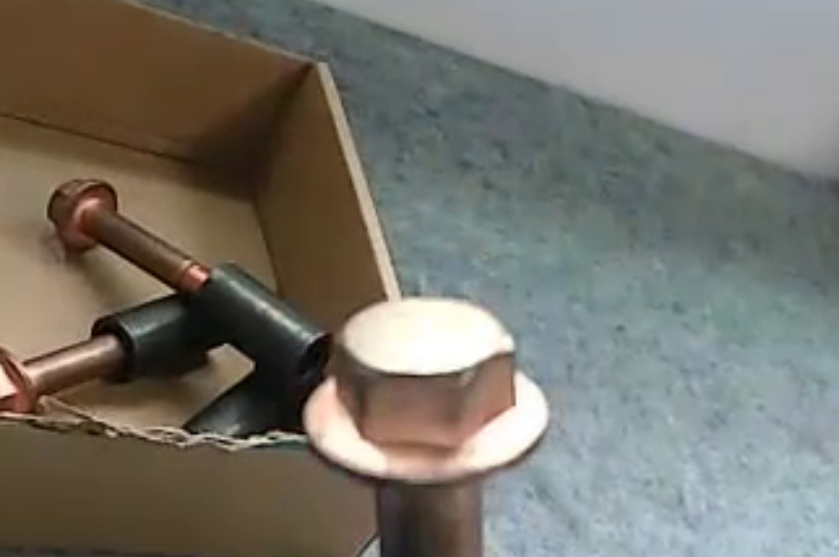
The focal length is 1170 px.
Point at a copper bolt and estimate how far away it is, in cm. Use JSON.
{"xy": [84, 206], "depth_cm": 31.7}
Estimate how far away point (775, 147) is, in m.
0.63
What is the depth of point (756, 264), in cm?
55.2
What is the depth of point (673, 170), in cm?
56.9
